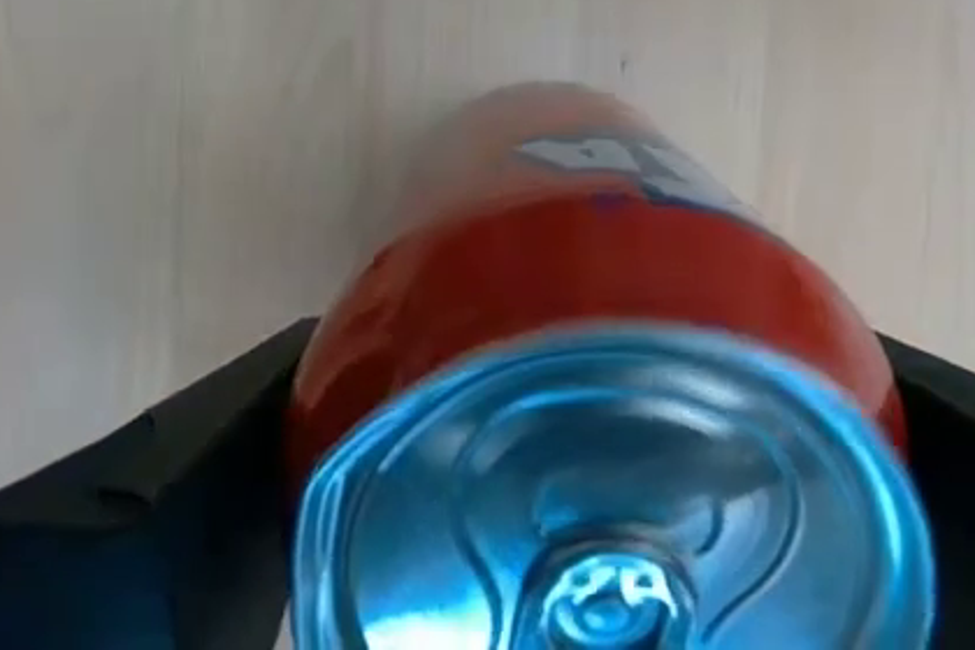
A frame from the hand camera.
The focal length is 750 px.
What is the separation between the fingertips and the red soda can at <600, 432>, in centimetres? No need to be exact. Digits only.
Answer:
5
